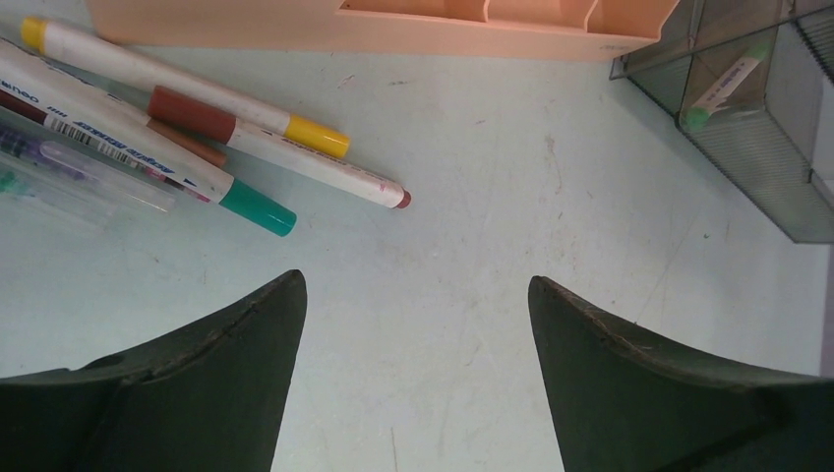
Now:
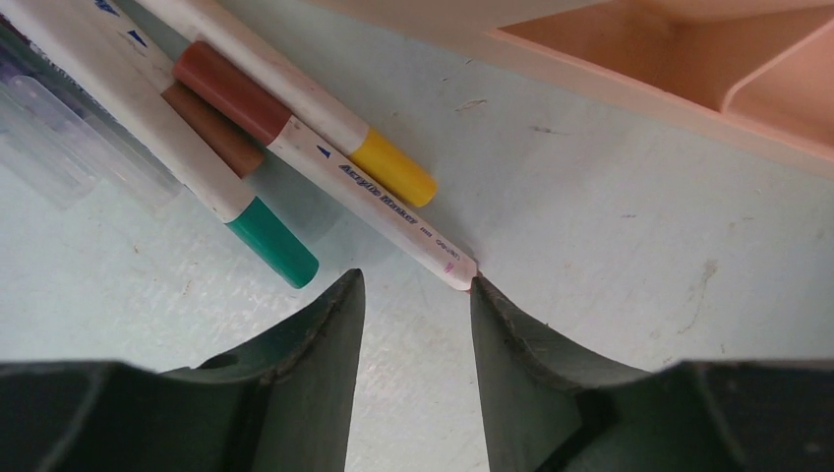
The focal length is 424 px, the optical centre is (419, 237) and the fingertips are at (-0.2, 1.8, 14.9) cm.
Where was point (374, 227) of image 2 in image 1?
[319, 179]
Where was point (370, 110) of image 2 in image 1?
[284, 104]
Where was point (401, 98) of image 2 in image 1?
[300, 90]
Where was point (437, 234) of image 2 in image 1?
[363, 169]
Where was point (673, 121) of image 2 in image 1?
[470, 48]
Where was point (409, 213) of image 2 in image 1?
[339, 160]
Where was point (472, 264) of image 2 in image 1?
[397, 185]
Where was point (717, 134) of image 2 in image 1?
[500, 48]
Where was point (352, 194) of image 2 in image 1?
[297, 154]
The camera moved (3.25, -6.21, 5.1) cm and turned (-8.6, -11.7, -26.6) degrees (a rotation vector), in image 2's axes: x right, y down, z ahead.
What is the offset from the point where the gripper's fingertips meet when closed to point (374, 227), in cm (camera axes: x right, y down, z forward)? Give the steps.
Match in image 1: (319, 179)
Lens distortion: small
Without the rotation = (319, 179) rotated by (8.6, 11.7, 26.6) degrees = (454, 96)
Shift in y = 96 - 227 = -131 px
Pixels from centre = 96 - 237 = -141 px
Depth = (focal length * move down - pixels from centre * move ahead) / shift = (424 * (-6.21) - (-141) * 5.1) / (-131) = (-2633.04 - (-719.1)) / (-131) = -1913.94 / (-131) = 14.6 cm
Right of the camera = (x - centre x) * depth / focal length = (374 - 419) * 14.6 / 424 = -1.5 cm
Down from the camera = (y - centre y) * depth / focal length = (227 - 237) * 14.6 / 424 = -0.3 cm
Offset = (right, down, depth) - fingertips = (-1.5, -0.3, 14.6) - (-0.2, 1.8, 14.9) = (-1.3, -2.1, -0.3) cm
Between the fingers? maybe
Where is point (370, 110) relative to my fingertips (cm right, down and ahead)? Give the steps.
Match in image 1: (284, 104)
Lens distortion: small
Without the rotation = (284, 104) rotated by (8.6, 11.7, 26.6) degrees = (456, 7)
Shift in y = 7 - 110 = -103 px
Pixels from centre = 7 - 237 = -230 px
Depth = (focal length * move down - pixels from centre * move ahead) / shift = (424 * (-6.21) - (-230) * 5.1) / (-103) = (-2633.04 - (-1173)) / (-103) = -1460.04 / (-103) = 14.2 cm
Right of the camera = (x - centre x) * depth / focal length = (370 - 419) * 14.2 / 424 = -1.6 cm
Down from the camera = (y - centre y) * depth / focal length = (110 - 237) * 14.2 / 424 = -4.3 cm
Offset = (right, down, depth) - fingertips = (-1.6, -4.3, 14.2) - (-0.2, 1.8, 14.9) = (-1.4, -6.1, -0.7) cm
Between the fingers? no
